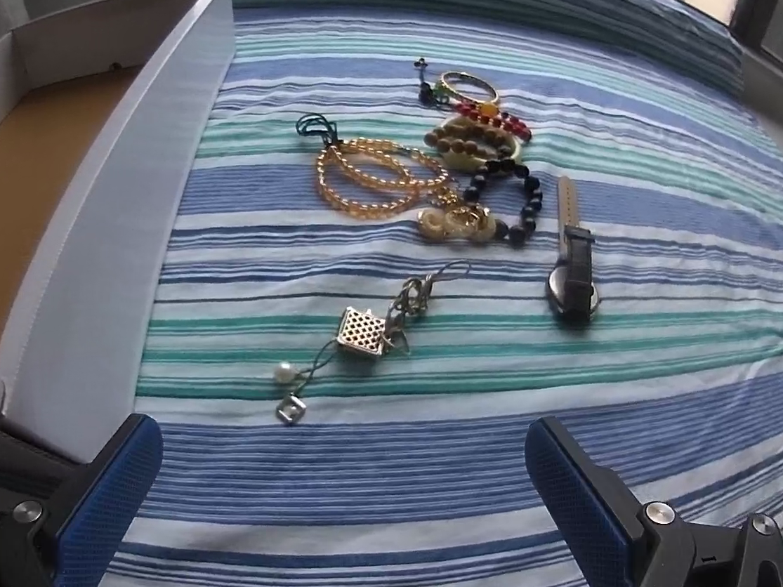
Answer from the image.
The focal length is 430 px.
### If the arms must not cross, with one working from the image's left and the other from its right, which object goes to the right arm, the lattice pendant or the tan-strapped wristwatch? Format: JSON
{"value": "the tan-strapped wristwatch"}

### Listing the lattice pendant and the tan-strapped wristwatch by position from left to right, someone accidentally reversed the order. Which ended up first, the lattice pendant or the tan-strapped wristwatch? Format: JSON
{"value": "the tan-strapped wristwatch"}

